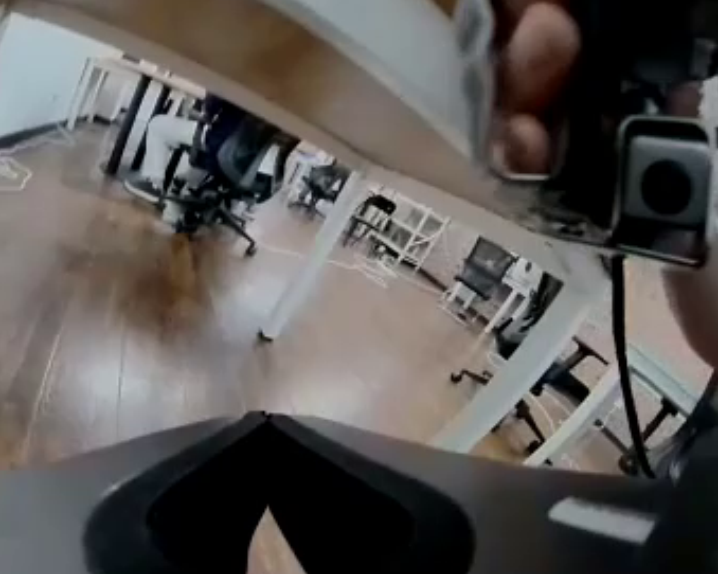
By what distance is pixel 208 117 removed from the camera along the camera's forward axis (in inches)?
54.94

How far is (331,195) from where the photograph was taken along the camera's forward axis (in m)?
4.556

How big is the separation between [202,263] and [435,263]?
4.783 m

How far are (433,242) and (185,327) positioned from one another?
519.4 centimetres

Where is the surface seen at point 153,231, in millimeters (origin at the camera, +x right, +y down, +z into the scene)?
(-1166, -316, 1560)

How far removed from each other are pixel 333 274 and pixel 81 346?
2148 millimetres

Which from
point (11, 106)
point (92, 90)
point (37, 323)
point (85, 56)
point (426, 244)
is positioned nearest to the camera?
point (37, 323)

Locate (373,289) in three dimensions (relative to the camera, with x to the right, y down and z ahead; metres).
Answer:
(0.142, 0.020, 3.105)

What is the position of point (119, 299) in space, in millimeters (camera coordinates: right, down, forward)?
(-898, 63, 990)

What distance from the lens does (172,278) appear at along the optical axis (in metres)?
1.326

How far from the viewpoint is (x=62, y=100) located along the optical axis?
1659 millimetres

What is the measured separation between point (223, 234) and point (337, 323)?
1.043 m

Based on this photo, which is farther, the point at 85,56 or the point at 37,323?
the point at 85,56

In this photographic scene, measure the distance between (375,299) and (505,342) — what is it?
1.197 meters

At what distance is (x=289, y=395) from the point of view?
1206mm

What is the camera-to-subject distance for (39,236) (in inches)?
35.56

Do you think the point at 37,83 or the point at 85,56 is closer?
the point at 37,83

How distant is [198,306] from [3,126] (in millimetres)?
1645

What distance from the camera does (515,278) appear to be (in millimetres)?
4340

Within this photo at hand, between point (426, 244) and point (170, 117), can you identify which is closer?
point (170, 117)

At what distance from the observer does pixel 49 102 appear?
56.34 inches

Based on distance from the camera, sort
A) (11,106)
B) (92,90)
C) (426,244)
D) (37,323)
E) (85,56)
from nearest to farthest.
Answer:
(37,323) → (11,106) → (85,56) → (92,90) → (426,244)

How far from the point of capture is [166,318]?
1088mm
